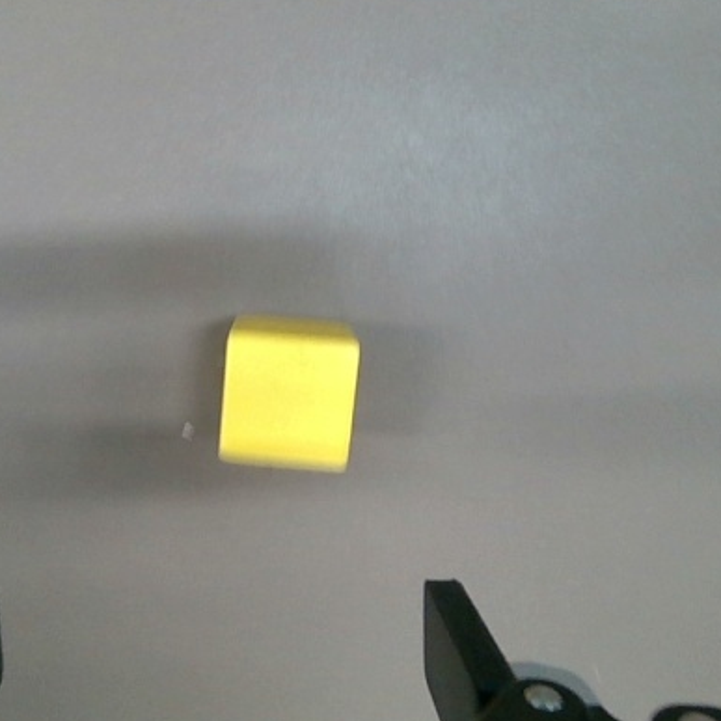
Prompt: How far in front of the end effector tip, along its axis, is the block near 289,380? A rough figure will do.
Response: 5 inches

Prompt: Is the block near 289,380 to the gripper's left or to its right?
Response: Right

